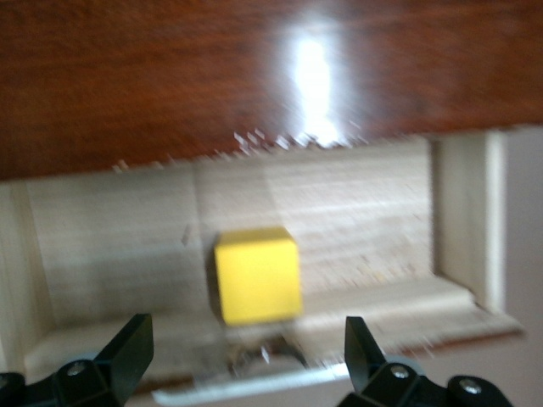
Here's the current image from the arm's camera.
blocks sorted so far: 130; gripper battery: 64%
### Pixel (105, 169) or the yellow block seen at (256, 275): which one is nearer the camera?
Pixel (105, 169).

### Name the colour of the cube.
yellow

### Find the distance between the drawer floor seen at (366, 220) and the camera. No need to be exact.
255 mm.

### Report the point-to-point distance between the yellow block seen at (256, 275) and the drawer floor seen at (366, 220). No need to be exact.
101 mm.

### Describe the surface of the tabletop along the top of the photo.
glossy wood grain with a chipped edge

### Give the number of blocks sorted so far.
130 blocks

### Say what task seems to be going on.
The robot seems to be putting a block into a drawer or taking it out.

